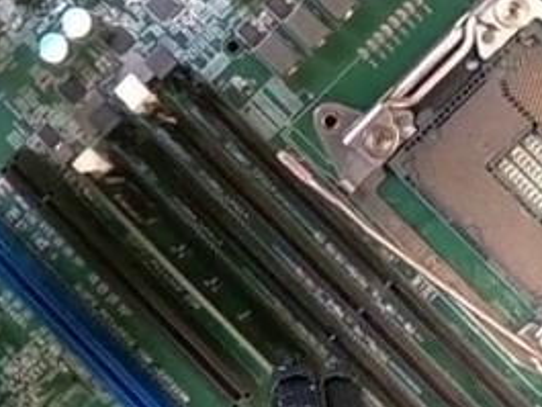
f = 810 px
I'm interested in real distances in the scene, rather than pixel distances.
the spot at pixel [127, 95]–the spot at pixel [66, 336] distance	66 millimetres
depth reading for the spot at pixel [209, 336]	216 millimetres
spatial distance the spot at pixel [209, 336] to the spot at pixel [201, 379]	12 millimetres
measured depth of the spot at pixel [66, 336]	212 millimetres
